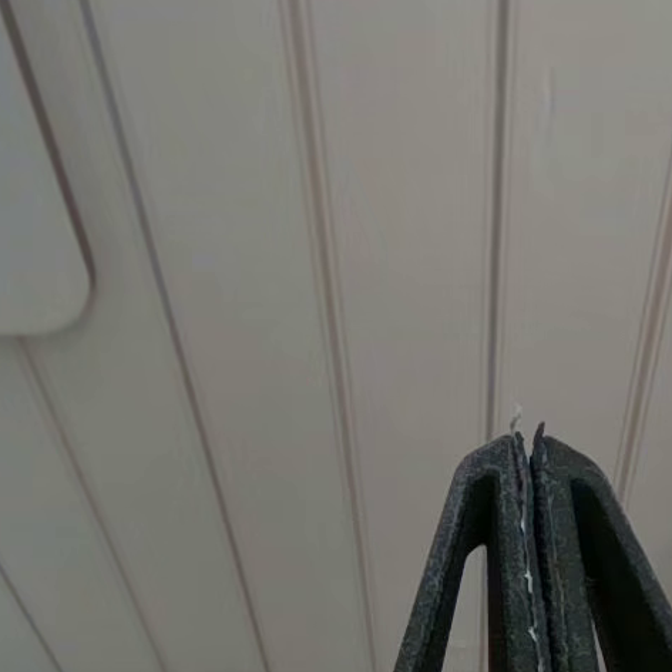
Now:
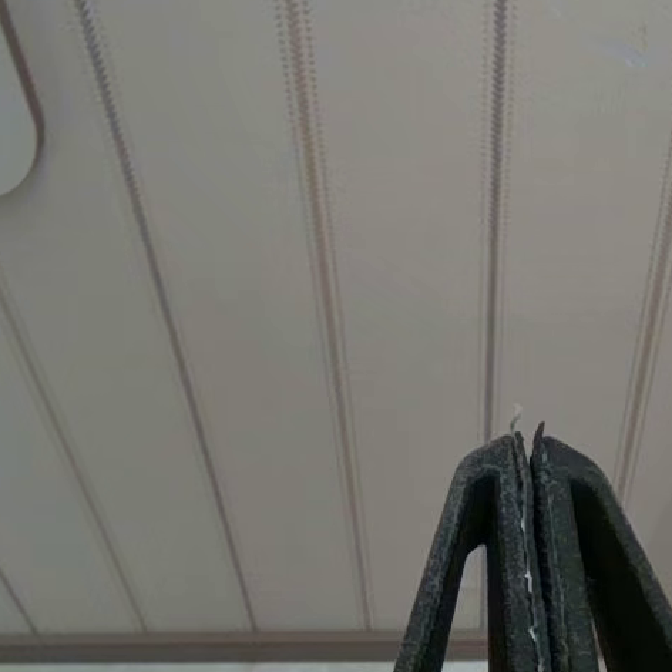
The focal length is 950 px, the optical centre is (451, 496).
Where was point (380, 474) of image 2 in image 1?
[388, 552]
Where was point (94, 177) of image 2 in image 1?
[138, 312]
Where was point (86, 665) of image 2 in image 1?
out of view
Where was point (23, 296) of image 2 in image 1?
[70, 407]
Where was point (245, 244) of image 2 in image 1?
[270, 365]
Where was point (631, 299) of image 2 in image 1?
[614, 411]
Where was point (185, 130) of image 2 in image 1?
[220, 276]
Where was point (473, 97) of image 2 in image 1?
[473, 251]
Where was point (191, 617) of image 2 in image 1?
[212, 671]
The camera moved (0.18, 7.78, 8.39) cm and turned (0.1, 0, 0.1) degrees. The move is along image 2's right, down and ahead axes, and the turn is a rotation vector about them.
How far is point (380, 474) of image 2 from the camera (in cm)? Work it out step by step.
Match in image 1: (388, 552)
Lens distortion: small
Without the rotation = (388, 552) rotated by (-0.1, 0, -0.1) degrees = (388, 554)
Parallax in y = 554 - 474 = 80 px
Pixels from centre = 554 - 496 = 58 px
Depth = (focal length × move down - pixels from centre × move ahead) / parallax = (950 × 7.78 - 58 × 8.39) / 80 = (7391 - 486.62) / 80 = 6904.38 / 80 = 86.3 cm
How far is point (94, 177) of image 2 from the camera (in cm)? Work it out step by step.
Match in image 1: (138, 312)
Lens distortion: small
Without the rotation = (138, 312) rotated by (-0.1, 0, -0.1) degrees = (138, 314)
Parallax in y = 314 - 177 = 137 px
Pixels from centre = 314 - 496 = -182 px
Depth = (focal length × move down - pixels from centre × move ahead) / parallax = (950 × 7.78 - (-182) × 8.39) / 137 = (7391 - (-1526.98)) / 137 = 8917.98 / 137 = 65.1 cm
